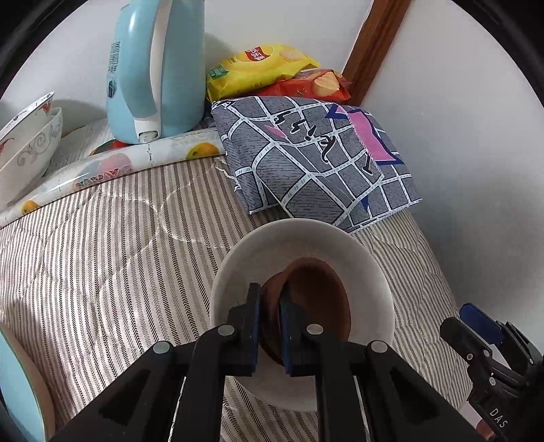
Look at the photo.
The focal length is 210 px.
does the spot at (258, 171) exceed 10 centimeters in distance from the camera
Yes

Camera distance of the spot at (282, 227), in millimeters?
Roughly 137 millimeters

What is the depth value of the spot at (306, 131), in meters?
Roughly 0.217 meters

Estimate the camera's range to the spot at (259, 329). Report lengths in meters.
Roughly 0.085 meters

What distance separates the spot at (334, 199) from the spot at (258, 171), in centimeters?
Roughly 7.0 centimeters

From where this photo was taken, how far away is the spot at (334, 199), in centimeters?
Roughly 15.8 centimeters

